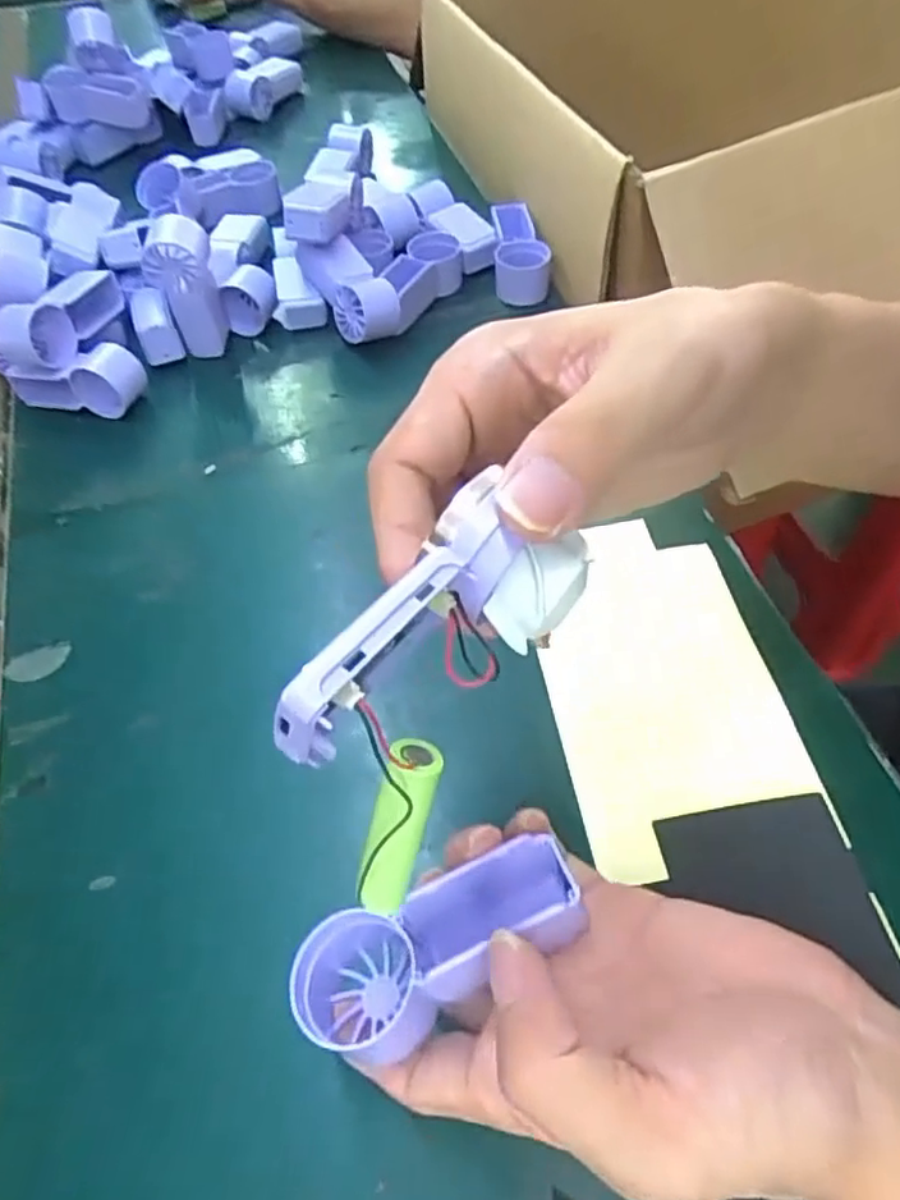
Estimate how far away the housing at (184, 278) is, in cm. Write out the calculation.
Edges: (167, 213), (200, 359)
Real span ~ 10.2 cm
Span in the image = sqrt((200 - 167)**2 + (359 - 213)**2) = 150 px
Focal length ~ 780 px
Distance from the camera = focal length * real span / span in the image = 780 * 10.2 / 150 = 53.0 cm
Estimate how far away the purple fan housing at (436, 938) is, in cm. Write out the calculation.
Edges: (292, 1017), (581, 895)
Real span ~ 10.1 cm
Span in the image = sqrt((581 - 292)**2 + (1017 - 895)**2) = 314 px
Distance from the camera = focal length * real span / span in the image = 780 * 10.1 / 314 = 25.1 cm
